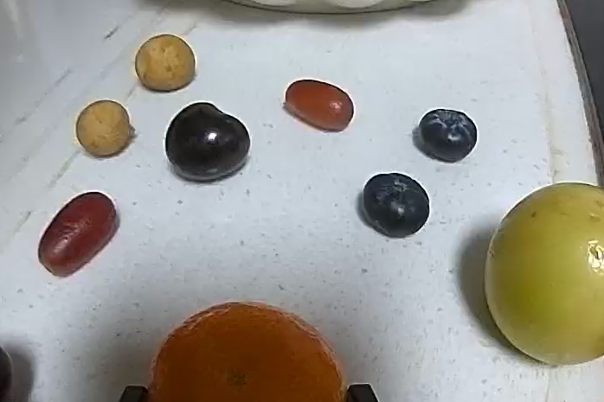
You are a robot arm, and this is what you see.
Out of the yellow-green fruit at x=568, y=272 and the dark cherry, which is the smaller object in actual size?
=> The dark cherry
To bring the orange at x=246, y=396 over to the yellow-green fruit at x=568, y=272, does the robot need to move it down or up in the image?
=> Up
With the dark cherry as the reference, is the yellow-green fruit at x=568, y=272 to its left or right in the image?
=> Right
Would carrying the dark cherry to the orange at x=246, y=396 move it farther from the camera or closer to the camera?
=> Closer
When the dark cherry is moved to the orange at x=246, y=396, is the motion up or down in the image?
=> Down
